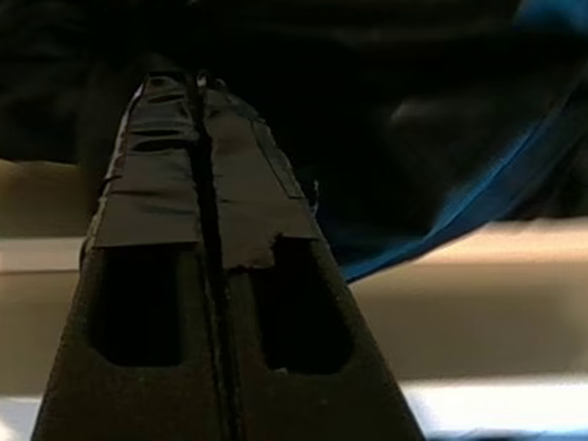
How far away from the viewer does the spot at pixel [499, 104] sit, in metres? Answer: 0.219 m
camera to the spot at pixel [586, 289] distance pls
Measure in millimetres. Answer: 298 mm
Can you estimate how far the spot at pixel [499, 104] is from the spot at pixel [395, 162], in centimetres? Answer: 2.9 cm
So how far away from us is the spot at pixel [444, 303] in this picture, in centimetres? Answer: 28.3 cm
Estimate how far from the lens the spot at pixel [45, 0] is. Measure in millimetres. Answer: 235 mm
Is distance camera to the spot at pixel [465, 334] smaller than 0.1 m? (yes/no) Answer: no
